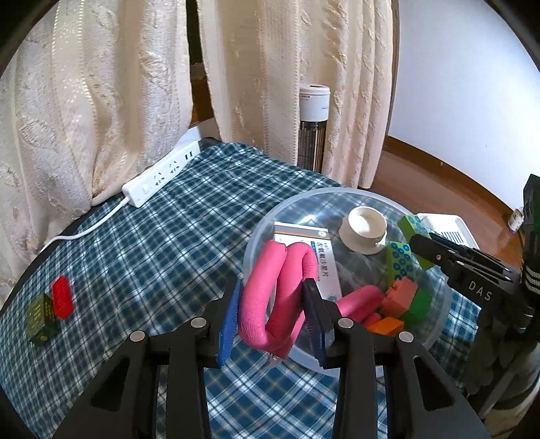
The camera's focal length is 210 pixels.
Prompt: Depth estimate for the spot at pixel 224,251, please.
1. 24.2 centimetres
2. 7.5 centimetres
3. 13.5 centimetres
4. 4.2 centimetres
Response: 1. 24.2 centimetres

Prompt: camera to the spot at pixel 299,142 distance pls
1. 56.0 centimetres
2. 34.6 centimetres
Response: 1. 56.0 centimetres

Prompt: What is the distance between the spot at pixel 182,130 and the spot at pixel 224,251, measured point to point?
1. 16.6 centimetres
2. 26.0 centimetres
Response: 2. 26.0 centimetres

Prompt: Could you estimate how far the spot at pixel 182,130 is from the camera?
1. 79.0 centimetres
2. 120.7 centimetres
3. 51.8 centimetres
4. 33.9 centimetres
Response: 4. 33.9 centimetres

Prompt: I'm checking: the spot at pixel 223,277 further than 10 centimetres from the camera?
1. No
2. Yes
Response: 2. Yes

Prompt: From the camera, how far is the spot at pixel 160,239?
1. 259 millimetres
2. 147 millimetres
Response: 1. 259 millimetres

